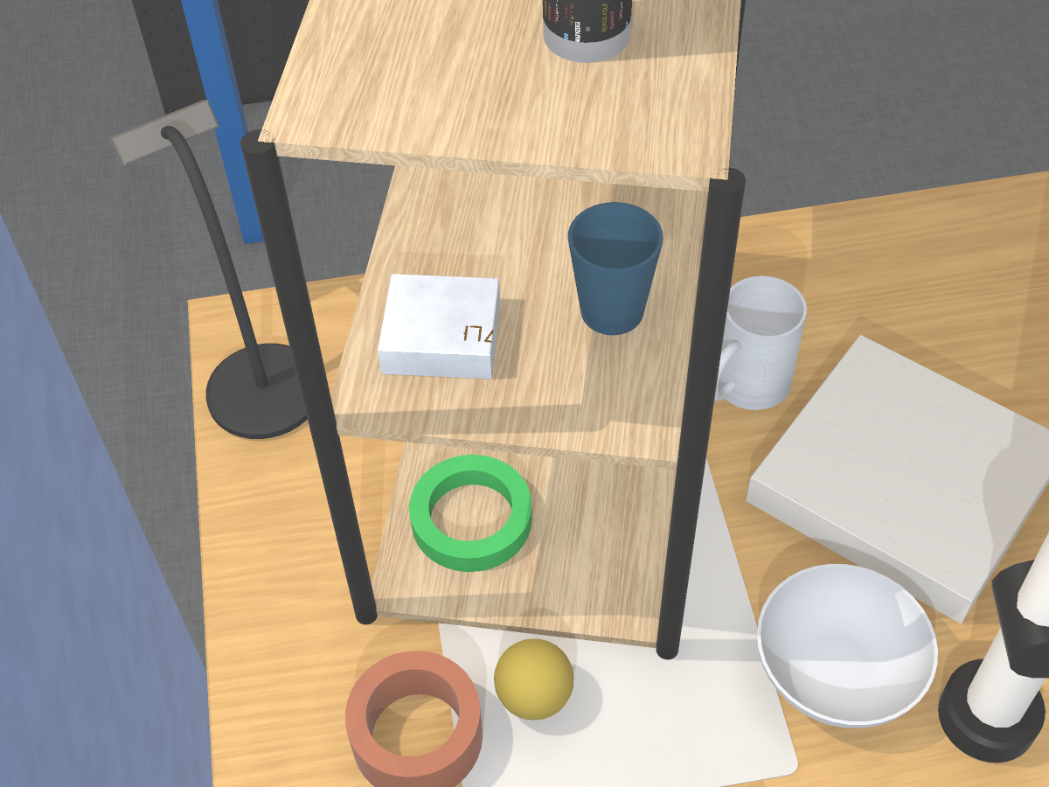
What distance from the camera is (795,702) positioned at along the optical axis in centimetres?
114.2

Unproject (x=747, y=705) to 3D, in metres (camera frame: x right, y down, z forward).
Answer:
(0.189, 0.264, 1.193)

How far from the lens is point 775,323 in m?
1.381

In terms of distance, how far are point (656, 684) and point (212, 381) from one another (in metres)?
0.530

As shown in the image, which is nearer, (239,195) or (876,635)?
(876,635)

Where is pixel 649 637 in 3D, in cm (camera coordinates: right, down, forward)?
(10.9, 21.1, 122.2)

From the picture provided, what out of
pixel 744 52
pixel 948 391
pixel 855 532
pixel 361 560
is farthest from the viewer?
pixel 744 52

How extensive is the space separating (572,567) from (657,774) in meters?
0.201

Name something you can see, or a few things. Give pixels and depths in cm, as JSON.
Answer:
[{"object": "bowl", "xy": [846, 645], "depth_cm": 122.0}, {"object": "ball", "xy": [533, 679], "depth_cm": 114.2}]

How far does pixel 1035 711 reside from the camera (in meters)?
1.148

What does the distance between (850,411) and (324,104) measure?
0.684 metres

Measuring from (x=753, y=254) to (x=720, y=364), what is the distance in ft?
0.793

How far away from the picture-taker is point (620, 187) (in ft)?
3.822

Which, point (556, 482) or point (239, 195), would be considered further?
point (239, 195)

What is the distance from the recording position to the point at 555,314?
1083 mm

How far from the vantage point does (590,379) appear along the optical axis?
1.045m

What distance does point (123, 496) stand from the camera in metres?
1.734

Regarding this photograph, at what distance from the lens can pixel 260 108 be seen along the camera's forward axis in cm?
307.2
